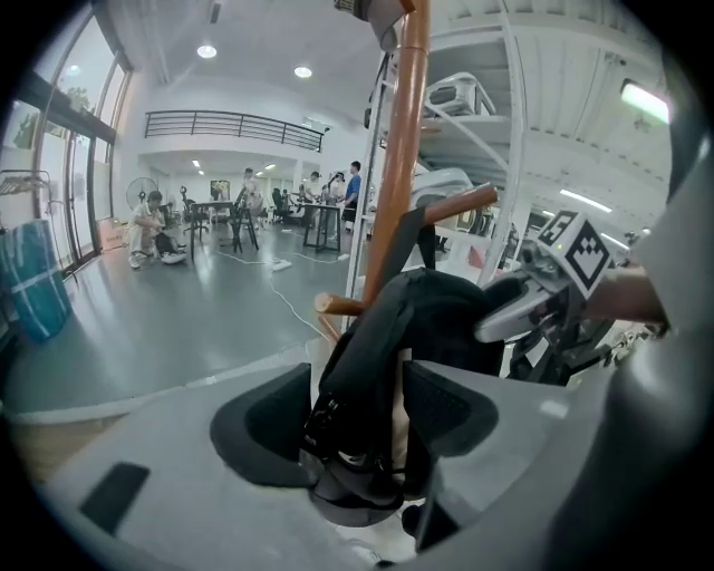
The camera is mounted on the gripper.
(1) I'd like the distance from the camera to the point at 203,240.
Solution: 2572 millimetres.
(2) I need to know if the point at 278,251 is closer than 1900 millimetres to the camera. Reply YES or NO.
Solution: NO.
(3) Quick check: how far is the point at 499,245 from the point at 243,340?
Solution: 1285 millimetres.
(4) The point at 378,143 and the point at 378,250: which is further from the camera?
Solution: The point at 378,143.
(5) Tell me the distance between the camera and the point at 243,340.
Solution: 876 millimetres.
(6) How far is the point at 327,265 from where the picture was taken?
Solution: 2160 millimetres.
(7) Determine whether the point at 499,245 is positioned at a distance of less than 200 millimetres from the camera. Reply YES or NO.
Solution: NO.
